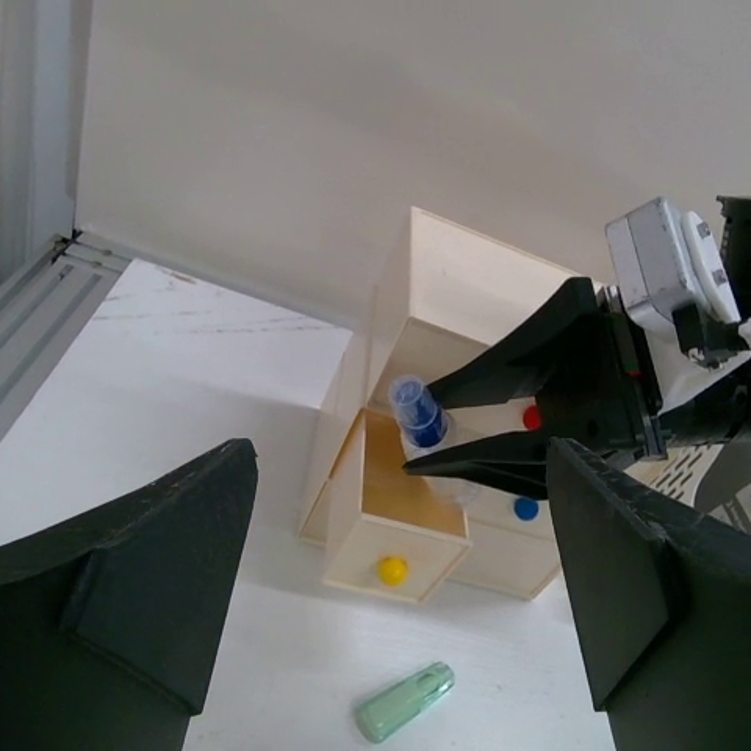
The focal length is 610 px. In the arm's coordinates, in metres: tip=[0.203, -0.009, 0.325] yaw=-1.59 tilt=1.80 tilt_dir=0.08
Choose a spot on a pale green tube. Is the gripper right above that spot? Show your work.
Pale green tube: pixel (413, 695)
Spot straight below the gripper: below the picture
Offset right in the picture ≈ 0.136 m
Offset up in the picture ≈ 0.107 m
Picture right, in the arm's axes = (cos(yaw), sin(yaw)) = (cos(-1.59), sin(-1.59)) = (-0.019, -1.000)
Picture up, in the arm's axes = (-sin(yaw), cos(yaw)) = (1.000, -0.019)
Move = offset right · picture right + offset up · picture up = 0.136 · (-0.019, -1.000) + 0.107 · (1.000, -0.019) = (0.104, -0.138) m
New position = tip + move = (0.203, -0.009) + (0.104, -0.138) = (0.307, -0.147) m
Length of the move = √(0.104² + (-0.138)²) = 0.173 m
Lined up (within 0.02 m)? 0.173 ≥ 0.02, so no
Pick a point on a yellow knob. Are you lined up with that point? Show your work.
Yellow knob: pixel (393, 570)
Spot straight below the gripper: below the picture
Offset right in the picture ≈ 0.076 m
Offset up in the picture ≈ 0.122 m
Picture right, in the arm's axes = (cos(yaw), sin(yaw)) = (cos(-1.59), sin(-1.59)) = (-0.019, -1.000)
Picture up, in the arm's axes = (-sin(yaw), cos(yaw)) = (1.000, -0.019)
Move = offset right · picture right + offset up · picture up = 0.076 · (-0.019, -1.000) + 0.122 · (1.000, -0.019) = (0.121, -0.078) m
New position = tip + move = (0.203, -0.009) + (0.121, -0.078) = (0.324, -0.087) m
Length of the move = √(0.121² + (-0.078)²) = 0.144 m
Lined up (within 0.02 m)? 0.144 ≥ 0.02, so no
